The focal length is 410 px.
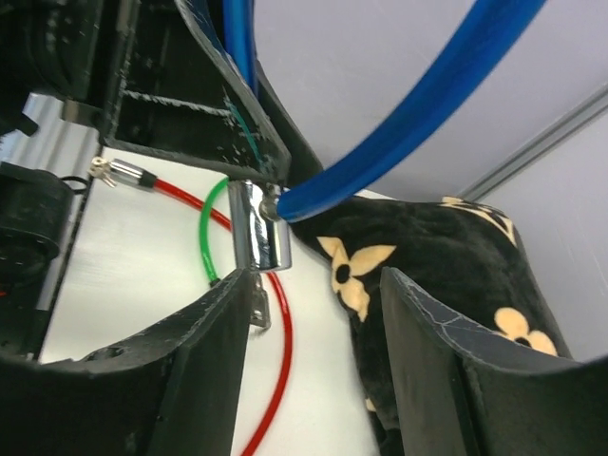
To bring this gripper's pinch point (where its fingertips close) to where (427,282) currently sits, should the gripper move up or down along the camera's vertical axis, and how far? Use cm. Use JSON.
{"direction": "down", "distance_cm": 5.6}

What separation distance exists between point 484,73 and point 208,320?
8.0 centimetres

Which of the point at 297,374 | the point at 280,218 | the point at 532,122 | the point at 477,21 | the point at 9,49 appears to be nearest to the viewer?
the point at 477,21

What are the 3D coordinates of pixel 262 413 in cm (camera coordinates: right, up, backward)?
(-5.1, -23.3, -51.6)

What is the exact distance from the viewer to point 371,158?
0.366 ft

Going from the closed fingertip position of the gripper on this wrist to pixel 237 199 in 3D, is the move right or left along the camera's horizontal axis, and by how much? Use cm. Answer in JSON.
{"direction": "left", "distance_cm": 3.3}

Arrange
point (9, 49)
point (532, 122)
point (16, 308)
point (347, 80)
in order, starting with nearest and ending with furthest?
point (9, 49)
point (16, 308)
point (347, 80)
point (532, 122)

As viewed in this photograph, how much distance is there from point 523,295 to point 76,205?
0.61m

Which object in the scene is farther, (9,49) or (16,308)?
(16,308)

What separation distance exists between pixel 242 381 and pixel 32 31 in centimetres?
43.6

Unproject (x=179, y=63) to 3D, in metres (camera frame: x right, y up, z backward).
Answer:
(-0.054, 0.071, -0.179)

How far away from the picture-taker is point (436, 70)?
0.09 meters

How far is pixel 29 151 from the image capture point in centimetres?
54.6

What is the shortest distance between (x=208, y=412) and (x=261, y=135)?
10.5cm

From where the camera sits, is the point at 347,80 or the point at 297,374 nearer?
the point at 297,374

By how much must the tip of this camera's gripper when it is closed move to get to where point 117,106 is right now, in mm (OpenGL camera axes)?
(-83, 68, -25)

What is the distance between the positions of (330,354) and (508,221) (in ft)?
1.21

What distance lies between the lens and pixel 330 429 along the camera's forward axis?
1.791 feet

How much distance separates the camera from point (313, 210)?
5.75 inches

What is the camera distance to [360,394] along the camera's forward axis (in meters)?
0.59

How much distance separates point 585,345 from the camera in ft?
2.06

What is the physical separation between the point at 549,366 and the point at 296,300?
1.880ft

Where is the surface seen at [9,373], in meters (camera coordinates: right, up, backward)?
(-0.027, -0.014, -0.039)

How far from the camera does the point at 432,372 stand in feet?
0.27

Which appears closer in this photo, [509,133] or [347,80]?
[347,80]

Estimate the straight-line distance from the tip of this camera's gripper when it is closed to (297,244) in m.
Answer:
0.53

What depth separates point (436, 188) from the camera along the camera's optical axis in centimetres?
89.0
